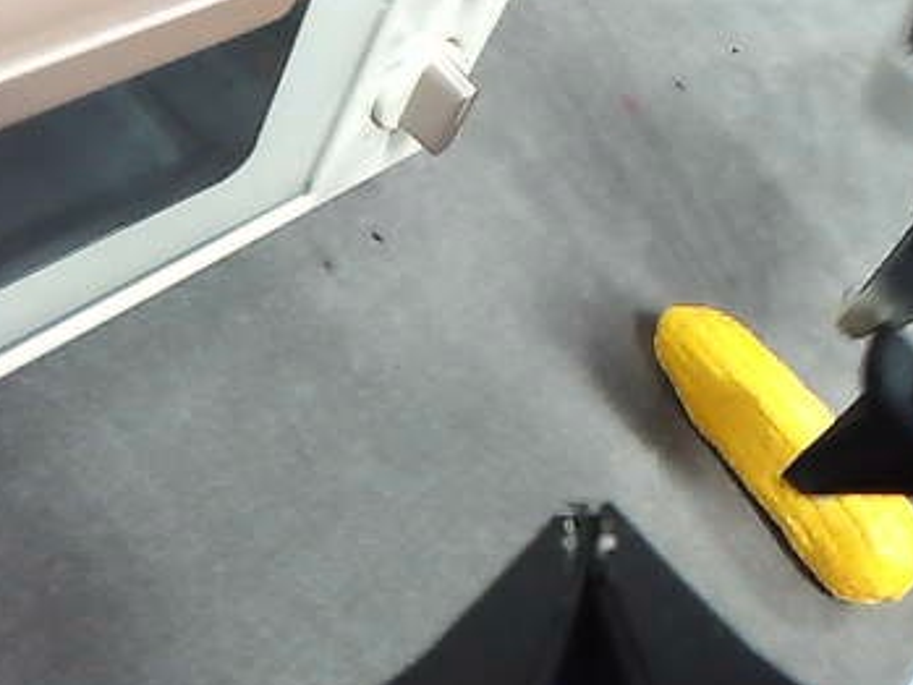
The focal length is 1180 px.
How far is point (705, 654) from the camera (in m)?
0.094
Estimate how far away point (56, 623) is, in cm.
32.6
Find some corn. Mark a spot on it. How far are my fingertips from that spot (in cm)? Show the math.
Where the fingertips would meet: pixel (596, 589), depth ≈ 12.3 cm
Corn: pixel (744, 396), depth ≈ 44.2 cm
Ahead = object depth - fingertip depth = 44.2 - 12.3 = 31.9 cm
Right of the fingertips ≈ 5.7 cm
Down from the fingertips ≈ 0.4 cm
Straight-line distance = √(ahead² + right² + down²) = √(31.9² + 5.7² + 0.4²) = 32.4 cm
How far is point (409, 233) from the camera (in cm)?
45.2
